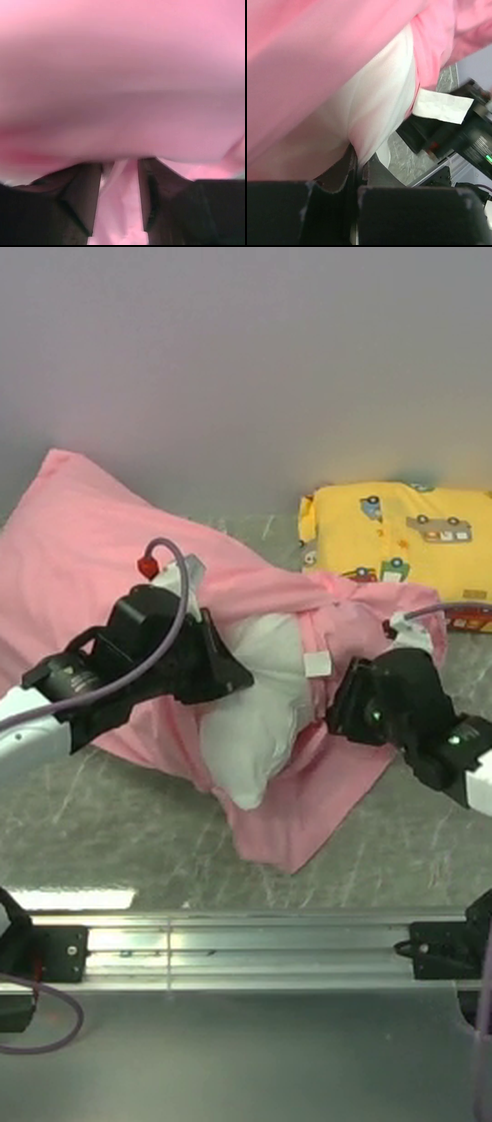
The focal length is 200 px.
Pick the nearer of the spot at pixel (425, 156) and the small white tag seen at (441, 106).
Looking at the spot at pixel (425, 156) and the small white tag seen at (441, 106), what sits nearer the lens is the small white tag seen at (441, 106).
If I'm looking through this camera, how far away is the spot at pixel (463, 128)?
The camera is separated from the spot at pixel (463, 128) by 22.2 centimetres.
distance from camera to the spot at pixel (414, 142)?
From the viewpoint of this photo, the spot at pixel (414, 142) is 25.1 centimetres away.
